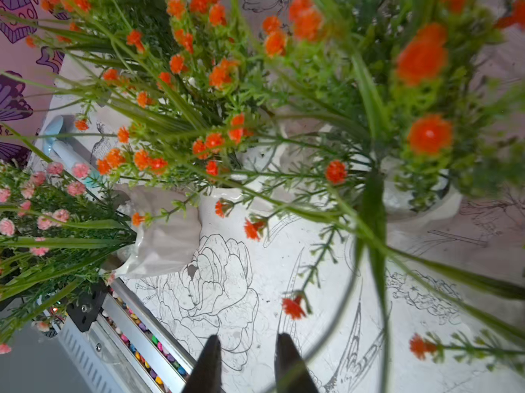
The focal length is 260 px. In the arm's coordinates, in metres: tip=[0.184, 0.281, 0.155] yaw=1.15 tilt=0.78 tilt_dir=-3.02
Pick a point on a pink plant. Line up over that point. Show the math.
Pink plant: pixel (6, 226)
Spot straight below the gripper: (325, 296)
Offset right in the image: about -0.154 m
Offset up in the image: about 0.047 m
Image right, in the arm's axes = (cos(yaw), sin(yaw)) = (cos(1.15), sin(1.15)) = (0.408, 0.913)
Image up, in the arm's axes = (-sin(yaw), cos(yaw)) = (-0.913, 0.408)
Move = offset right * image right + offset up * image up = -0.154 * (0.408, 0.913) + 0.047 * (-0.913, 0.408) = (-0.106, -0.121) m
Goal = tip + move = (0.184, 0.281) + (-0.106, -0.121) = (0.078, 0.160) m
Length of the move = sqrt((-0.106)^2 + (-0.121)^2) = 0.161 m
Lined up before the move (within 0.02 m)? 0.161 >= 0.02, so no
